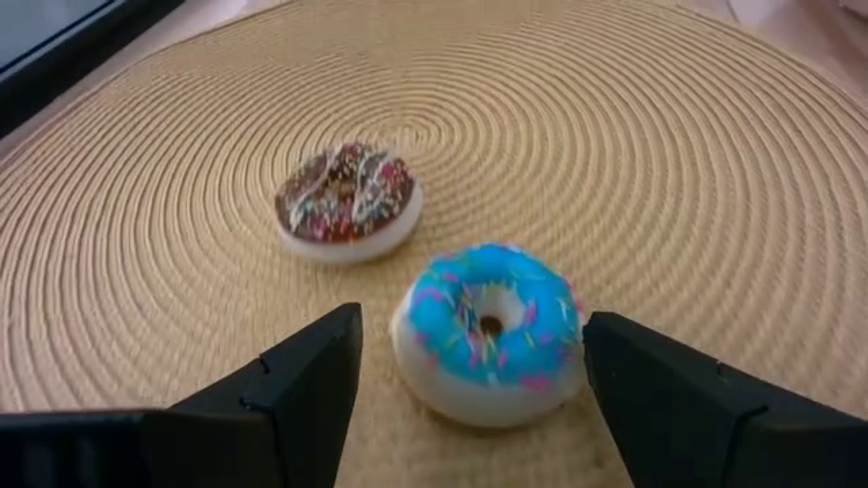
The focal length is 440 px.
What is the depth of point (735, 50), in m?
0.209
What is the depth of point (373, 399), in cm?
11.5
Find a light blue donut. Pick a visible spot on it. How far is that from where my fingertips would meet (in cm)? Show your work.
Where the fingertips would meet: pixel (478, 324), depth ≈ 11.0 cm
Light blue donut: pixel (490, 277), depth ≈ 11.8 cm
Ahead = object depth - fingertip depth = 11.8 - 11.0 = 0.8 cm
Right of the fingertips ≈ 0.4 cm
Down from the fingertips ≈ -1.1 cm
Distance = √(ahead² + right² + down²) = √(0.8² + 0.4² + (-1.1)²) = 1.4 cm
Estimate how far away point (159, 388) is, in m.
0.122
